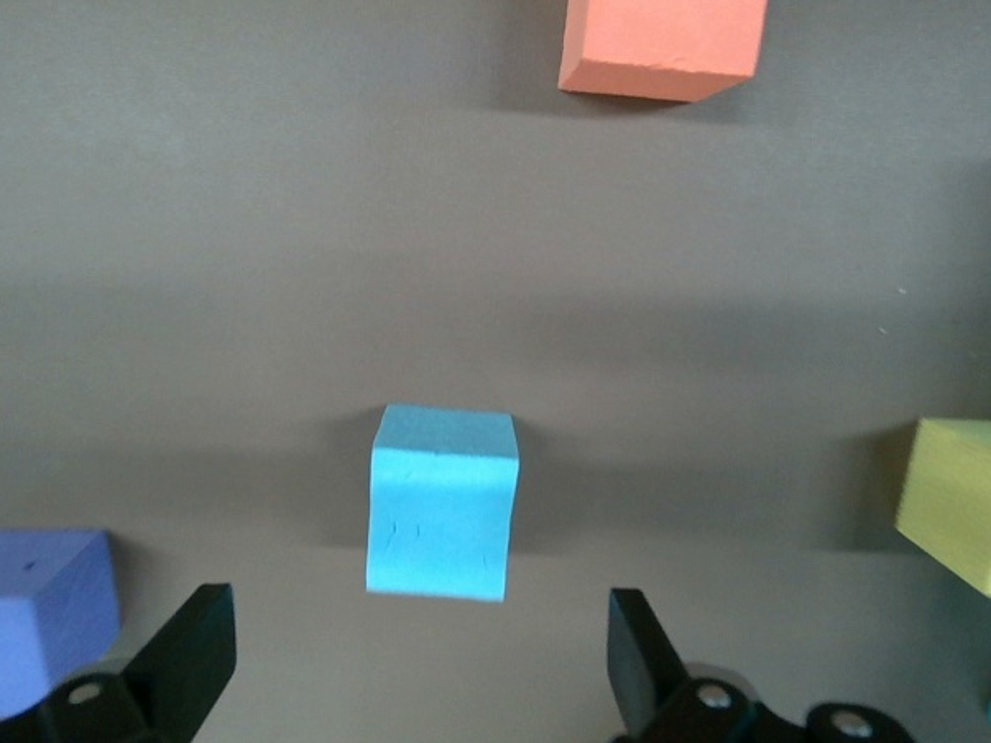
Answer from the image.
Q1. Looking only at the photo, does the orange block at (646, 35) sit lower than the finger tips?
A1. No.

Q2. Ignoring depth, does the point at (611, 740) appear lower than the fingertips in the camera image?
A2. Yes.

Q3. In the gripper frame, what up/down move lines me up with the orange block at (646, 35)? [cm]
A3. Up by 16.5 cm.

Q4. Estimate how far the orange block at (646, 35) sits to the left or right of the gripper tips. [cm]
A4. Right by 7.1 cm.

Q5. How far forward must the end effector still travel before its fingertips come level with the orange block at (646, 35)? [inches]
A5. Around 2.6 in.

